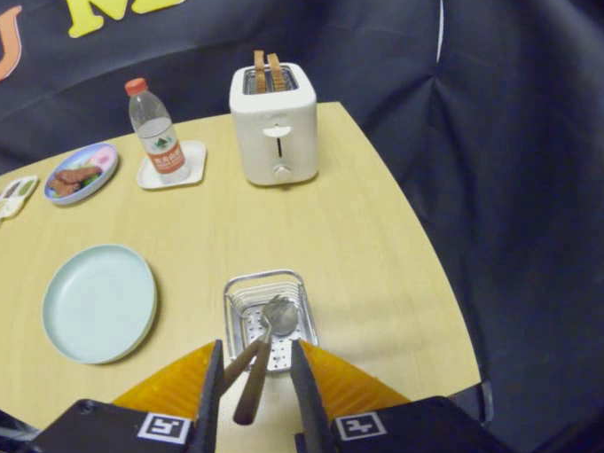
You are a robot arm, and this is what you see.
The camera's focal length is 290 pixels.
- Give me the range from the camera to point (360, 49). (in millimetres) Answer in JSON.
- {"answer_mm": 647}
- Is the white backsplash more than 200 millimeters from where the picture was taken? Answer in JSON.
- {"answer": null}
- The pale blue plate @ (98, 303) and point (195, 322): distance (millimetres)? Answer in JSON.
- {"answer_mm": 160}
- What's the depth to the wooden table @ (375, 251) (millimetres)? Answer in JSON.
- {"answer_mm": 381}
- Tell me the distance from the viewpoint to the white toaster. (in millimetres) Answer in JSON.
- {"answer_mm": 363}
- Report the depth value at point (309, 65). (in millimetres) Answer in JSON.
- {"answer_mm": 680}
